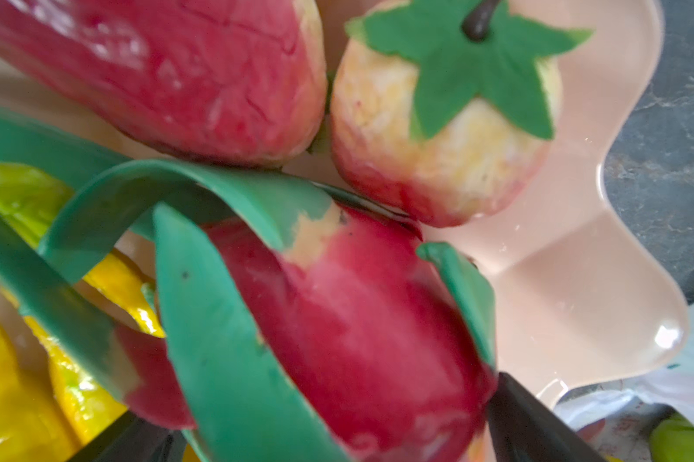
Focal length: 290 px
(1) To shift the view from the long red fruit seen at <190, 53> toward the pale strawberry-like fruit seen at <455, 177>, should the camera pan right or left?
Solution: right
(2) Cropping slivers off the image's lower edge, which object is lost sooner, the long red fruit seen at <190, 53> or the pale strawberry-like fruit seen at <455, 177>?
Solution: the pale strawberry-like fruit
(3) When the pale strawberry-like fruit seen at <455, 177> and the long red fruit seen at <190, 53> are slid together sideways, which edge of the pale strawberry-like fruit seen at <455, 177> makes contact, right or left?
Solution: left
